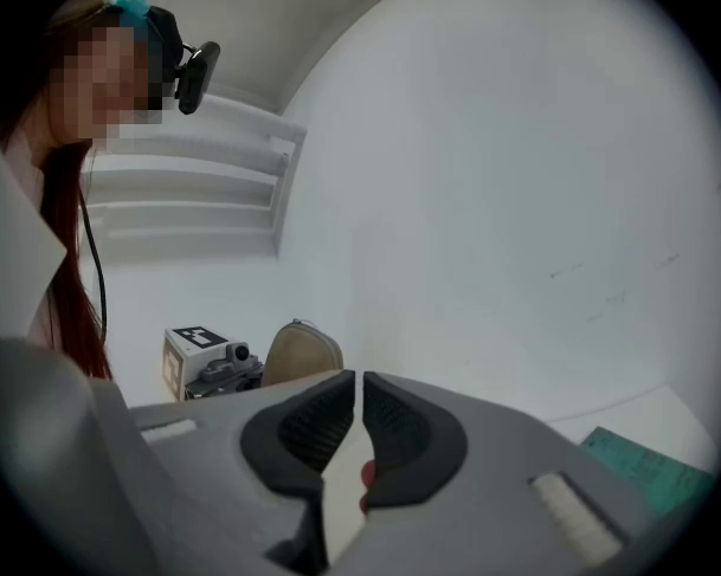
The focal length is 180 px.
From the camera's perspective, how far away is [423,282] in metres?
0.434

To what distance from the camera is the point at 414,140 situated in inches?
15.12

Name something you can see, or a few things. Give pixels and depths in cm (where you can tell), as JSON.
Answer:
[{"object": "case", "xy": [300, 350], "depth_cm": 14.9}, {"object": "teal card", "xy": [647, 466]}]

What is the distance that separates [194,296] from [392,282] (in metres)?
0.903

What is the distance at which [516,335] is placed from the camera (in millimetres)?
290

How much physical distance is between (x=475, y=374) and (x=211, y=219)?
1353 millimetres

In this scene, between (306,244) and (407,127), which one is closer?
(407,127)

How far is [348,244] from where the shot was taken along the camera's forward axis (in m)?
0.597

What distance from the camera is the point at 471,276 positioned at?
0.352 meters

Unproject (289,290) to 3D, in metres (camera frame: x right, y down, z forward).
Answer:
(-0.387, 0.014, 0.934)

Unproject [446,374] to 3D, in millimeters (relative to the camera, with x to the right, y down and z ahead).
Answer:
(217, 218, 401)

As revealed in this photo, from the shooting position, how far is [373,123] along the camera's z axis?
0.457m

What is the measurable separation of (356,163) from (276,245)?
72.2 cm

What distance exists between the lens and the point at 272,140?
84.9 centimetres

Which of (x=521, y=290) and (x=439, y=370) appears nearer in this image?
(x=521, y=290)

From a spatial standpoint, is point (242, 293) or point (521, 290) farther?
point (242, 293)

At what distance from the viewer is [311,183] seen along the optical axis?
0.717m

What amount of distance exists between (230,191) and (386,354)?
4.115ft
